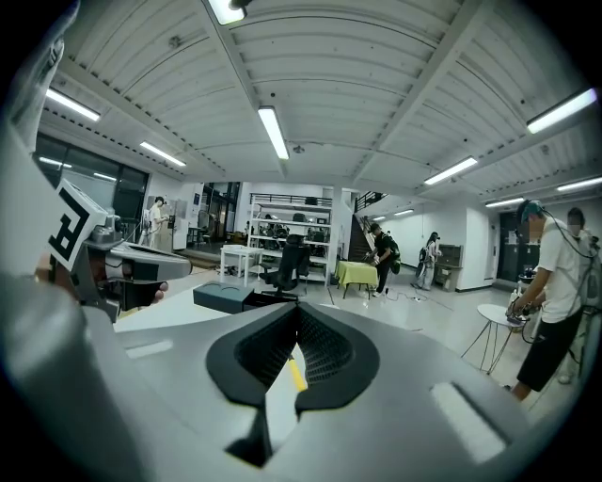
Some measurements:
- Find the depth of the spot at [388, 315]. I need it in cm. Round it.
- ~193 cm
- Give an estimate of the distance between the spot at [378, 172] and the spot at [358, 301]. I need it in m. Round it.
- ~3.00 m
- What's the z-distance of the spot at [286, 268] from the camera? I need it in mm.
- ~2008 mm
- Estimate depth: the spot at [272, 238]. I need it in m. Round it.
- ~3.26 m
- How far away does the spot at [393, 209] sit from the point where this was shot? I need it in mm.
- ~4599 mm
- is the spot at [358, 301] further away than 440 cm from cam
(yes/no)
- No
